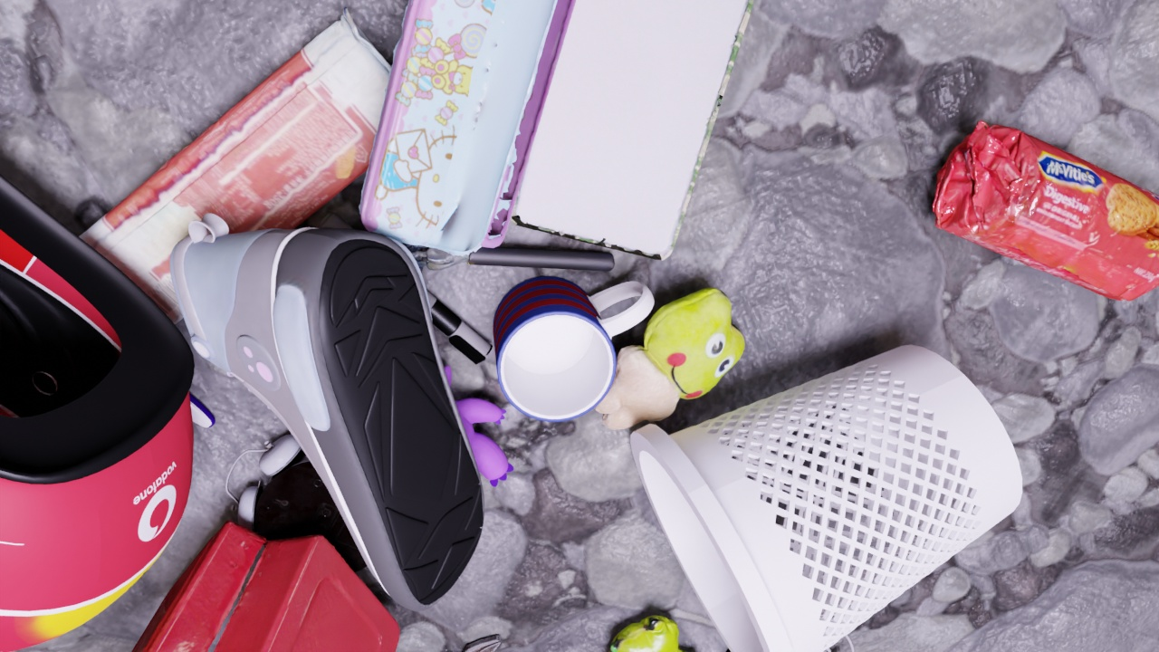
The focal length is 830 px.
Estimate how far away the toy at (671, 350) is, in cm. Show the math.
Endpoints: (730, 302), (607, 426)
Real span ~ 12.1 cm
Apparent span = sqrt((730 - 607)**2 + (426 - 302)**2) = 175 px
Distance from the camera = focal length * real span / apparent span = 830 * 12.1 / 175 = 57.4 cm
